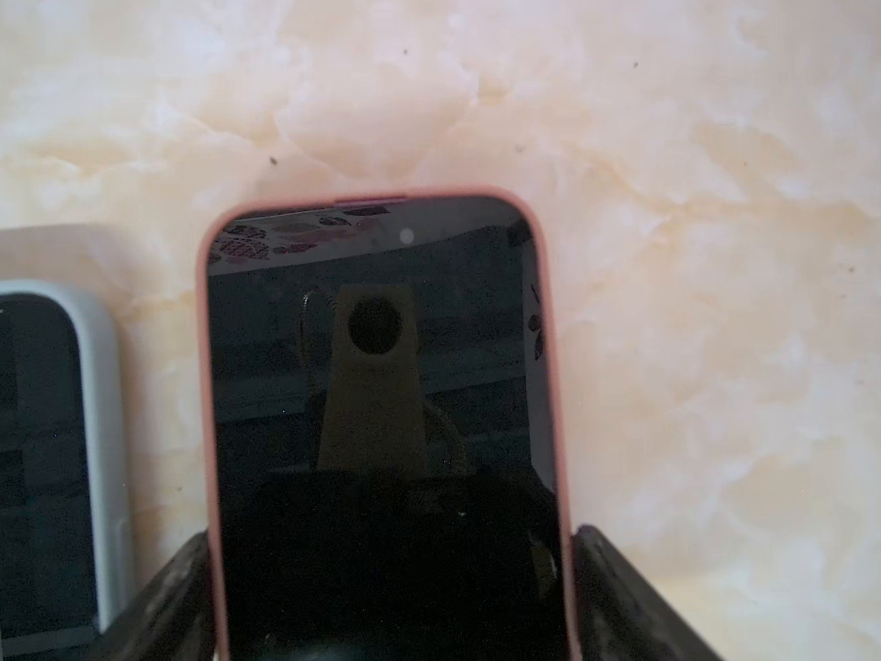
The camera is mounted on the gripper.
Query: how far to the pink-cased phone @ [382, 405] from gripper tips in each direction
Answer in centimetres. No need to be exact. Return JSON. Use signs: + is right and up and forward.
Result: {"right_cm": 0, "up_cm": 3, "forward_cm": 1}
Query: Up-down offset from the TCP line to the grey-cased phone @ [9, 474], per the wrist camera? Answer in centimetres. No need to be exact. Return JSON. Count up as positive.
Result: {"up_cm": 2}
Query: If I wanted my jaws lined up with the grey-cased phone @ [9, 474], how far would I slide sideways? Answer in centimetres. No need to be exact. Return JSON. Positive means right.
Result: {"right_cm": -8}
